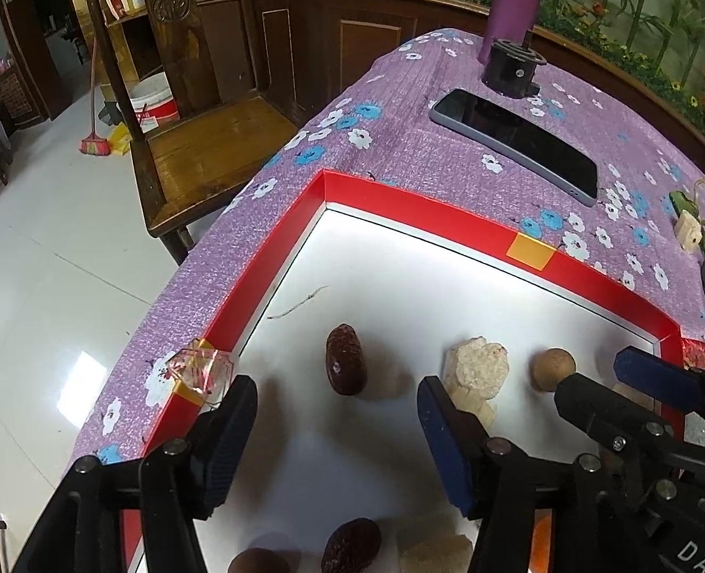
**please estimate depth for the point at (467, 220)
[centimeters] Round it.**
16 centimeters

**Compare the point at (402, 547) with the point at (589, 248): which one is closer to the camera?**
the point at (402, 547)

**I want to know how far the point at (342, 196) is from the camera. [centimeters] Round it.**
18 centimeters

**Is the distance from the camera to the point at (104, 267) smaller than the distance from the camera to the point at (210, 438)?**
no

**How far does the camera sit from the point at (506, 275)? [centimeters] Round it.**
17 centimeters

**What's the 3D distance the point at (402, 547) to the point at (467, 220)? [centimeters] Round it.**
16 centimeters

